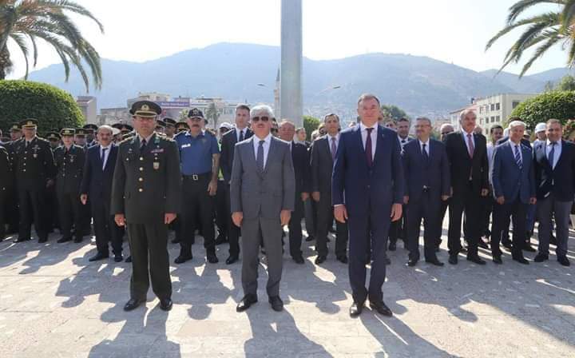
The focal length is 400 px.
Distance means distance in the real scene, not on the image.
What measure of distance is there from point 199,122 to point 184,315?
3027mm

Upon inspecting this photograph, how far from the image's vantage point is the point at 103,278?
5.24 m

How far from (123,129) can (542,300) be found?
738cm

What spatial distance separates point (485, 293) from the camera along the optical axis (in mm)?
4547

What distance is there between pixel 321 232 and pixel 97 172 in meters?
3.67

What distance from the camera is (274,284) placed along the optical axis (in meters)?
4.18

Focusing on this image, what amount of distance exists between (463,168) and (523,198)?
0.96m

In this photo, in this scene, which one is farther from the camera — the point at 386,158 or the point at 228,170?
the point at 228,170

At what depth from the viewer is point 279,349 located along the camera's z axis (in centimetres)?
324

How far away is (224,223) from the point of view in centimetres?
724

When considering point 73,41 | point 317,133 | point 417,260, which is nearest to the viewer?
point 417,260

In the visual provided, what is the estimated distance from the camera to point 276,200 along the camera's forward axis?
13.6ft

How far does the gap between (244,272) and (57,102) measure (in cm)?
903

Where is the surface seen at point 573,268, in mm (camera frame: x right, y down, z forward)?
(3970, 1235, 5578)

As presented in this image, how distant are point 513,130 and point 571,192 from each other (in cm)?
122

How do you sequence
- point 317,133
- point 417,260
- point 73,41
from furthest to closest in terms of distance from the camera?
point 73,41 > point 317,133 > point 417,260

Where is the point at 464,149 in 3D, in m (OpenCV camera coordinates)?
(2.61, -0.43, 5.93)

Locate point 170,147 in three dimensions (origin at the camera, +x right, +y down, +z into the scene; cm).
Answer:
(-124, -33, 426)

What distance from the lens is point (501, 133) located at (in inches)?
301

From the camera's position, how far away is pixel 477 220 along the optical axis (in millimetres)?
6039

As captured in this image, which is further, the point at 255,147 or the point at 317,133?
the point at 317,133

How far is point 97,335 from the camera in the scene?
3.55 meters

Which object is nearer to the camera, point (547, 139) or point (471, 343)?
point (471, 343)
